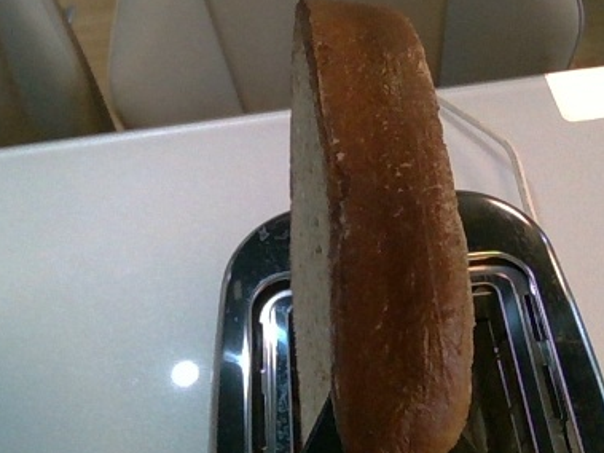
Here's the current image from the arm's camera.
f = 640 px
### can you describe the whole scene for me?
a thick piece of bread with a brown crust is held up close to the camera, above a shiny metal appliance that looks like a toaster. the appliance sits on a white table with a pale cord behind it. some light-coloured chairs are lined up along the far side of the table.

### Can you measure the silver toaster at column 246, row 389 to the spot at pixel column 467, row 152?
Roughly 14.5 inches.

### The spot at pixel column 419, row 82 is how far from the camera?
Roughly 3.8 inches.

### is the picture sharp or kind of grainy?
it's a bit soft and grainy, with a bright glare spot on the table.

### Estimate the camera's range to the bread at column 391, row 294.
Roughly 3.0 inches.

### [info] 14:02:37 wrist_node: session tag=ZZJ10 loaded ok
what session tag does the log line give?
the session tag is ZZJ10.

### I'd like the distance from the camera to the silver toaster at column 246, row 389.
Roughly 9.9 inches.

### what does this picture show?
a piece of bread in front of the camera, over a shiny silver toaster on a white table.

